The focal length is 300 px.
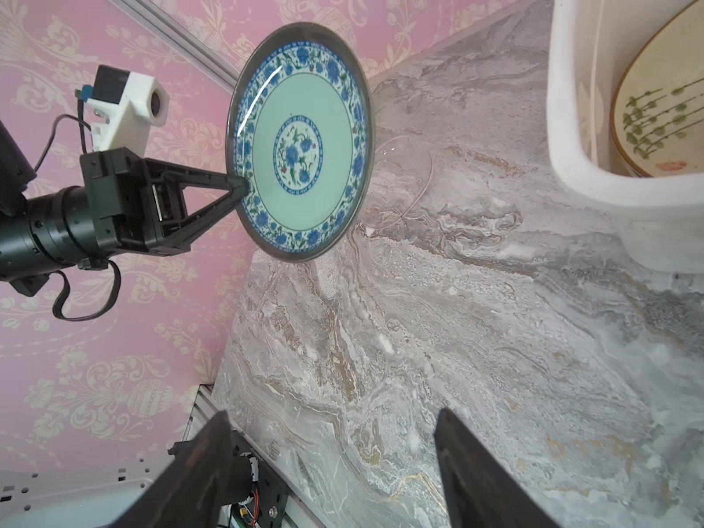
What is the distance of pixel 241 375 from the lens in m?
0.63

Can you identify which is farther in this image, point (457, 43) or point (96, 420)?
point (96, 420)

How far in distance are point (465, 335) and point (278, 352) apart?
14.11 inches

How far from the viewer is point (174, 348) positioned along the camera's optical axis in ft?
2.29

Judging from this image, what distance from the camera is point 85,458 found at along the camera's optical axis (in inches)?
23.12

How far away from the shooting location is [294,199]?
23.1 centimetres

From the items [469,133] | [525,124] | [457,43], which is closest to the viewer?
[525,124]

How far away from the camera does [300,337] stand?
54.4 cm

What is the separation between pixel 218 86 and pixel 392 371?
0.77m

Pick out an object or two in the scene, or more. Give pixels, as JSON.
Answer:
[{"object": "clear glass plate", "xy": [413, 183]}]

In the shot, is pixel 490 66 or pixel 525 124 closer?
pixel 525 124

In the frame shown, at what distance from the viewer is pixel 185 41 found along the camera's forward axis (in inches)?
25.80

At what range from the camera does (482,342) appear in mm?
344

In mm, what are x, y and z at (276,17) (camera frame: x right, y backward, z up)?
(-151, -572, 461)

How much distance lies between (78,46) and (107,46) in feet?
0.17

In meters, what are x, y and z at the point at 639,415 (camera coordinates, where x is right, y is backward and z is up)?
(0.226, -0.254, -0.112)

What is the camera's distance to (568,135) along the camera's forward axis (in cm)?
17.3

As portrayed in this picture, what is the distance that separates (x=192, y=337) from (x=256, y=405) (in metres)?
0.28
